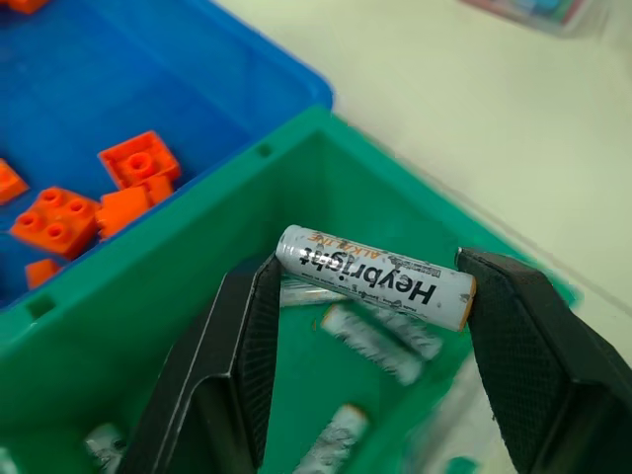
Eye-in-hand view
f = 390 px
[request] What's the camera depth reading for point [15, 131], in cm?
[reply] 22.9 centimeters
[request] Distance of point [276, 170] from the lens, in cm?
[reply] 15.3 centimeters
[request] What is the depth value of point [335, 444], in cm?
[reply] 15.9 centimeters
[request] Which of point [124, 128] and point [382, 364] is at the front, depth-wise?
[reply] Point [382, 364]
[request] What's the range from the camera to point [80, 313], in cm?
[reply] 11.7 centimeters
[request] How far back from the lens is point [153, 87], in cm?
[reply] 25.6 centimeters
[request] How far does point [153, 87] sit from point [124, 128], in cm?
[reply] 4.0 centimeters
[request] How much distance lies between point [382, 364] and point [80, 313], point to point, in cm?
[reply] 12.5 centimeters
